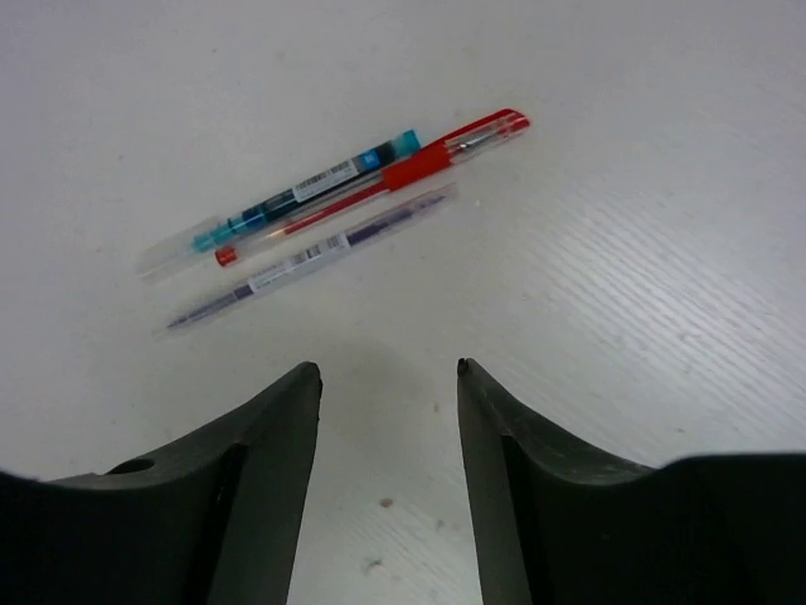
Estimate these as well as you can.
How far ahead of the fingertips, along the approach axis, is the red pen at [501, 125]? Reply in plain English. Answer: 11.2cm ahead.
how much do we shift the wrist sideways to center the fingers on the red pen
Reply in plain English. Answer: Estimate: 4.7cm right.
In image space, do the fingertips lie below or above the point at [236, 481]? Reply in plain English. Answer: In the 2D image, the fingertips are above the point at [236, 481].
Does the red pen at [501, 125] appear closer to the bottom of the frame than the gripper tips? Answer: No.
